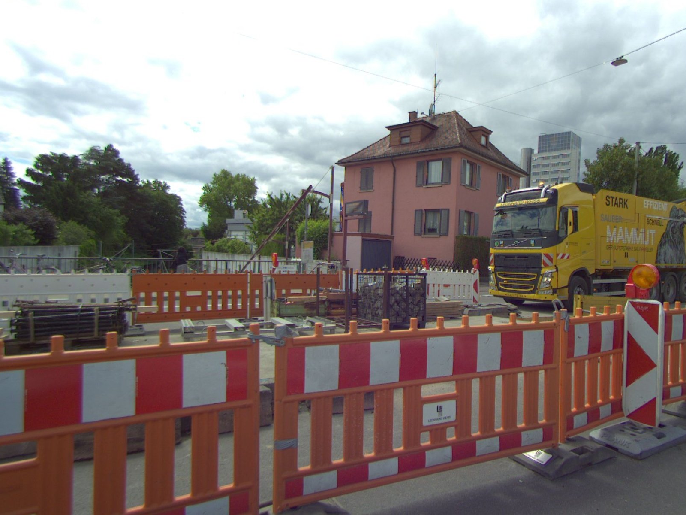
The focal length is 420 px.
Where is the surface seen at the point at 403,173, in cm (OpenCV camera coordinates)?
(382, -504, 2627)

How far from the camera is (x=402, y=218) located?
2627cm

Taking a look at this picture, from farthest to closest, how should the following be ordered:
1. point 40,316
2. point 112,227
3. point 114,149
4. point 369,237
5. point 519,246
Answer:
point 114,149 → point 112,227 → point 369,237 → point 519,246 → point 40,316

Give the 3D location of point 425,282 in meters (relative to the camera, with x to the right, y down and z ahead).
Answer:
(2.28, 0.65, 11.44)

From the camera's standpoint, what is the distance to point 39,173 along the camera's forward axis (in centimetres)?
5878

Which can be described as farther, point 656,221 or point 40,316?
point 656,221

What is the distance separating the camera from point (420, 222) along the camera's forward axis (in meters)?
25.4

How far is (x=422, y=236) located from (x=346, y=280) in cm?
1781

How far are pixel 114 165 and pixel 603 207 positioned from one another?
8317 centimetres

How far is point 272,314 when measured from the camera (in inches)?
290

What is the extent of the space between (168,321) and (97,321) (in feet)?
10.3

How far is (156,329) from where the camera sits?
8.03 metres

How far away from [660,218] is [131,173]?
8404cm

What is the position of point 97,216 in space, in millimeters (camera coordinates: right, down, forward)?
(-32594, -5159, 58801)

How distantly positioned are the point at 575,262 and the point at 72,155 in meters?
67.3

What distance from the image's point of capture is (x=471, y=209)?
83.2 feet

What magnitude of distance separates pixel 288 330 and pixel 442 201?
62.9 feet

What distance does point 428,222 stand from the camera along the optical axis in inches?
996

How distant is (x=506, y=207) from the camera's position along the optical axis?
13355 mm

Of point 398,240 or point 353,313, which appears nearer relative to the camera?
point 353,313

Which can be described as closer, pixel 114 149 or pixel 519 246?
pixel 519 246

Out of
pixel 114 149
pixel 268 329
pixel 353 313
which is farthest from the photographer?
pixel 114 149

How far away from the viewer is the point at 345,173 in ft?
97.6
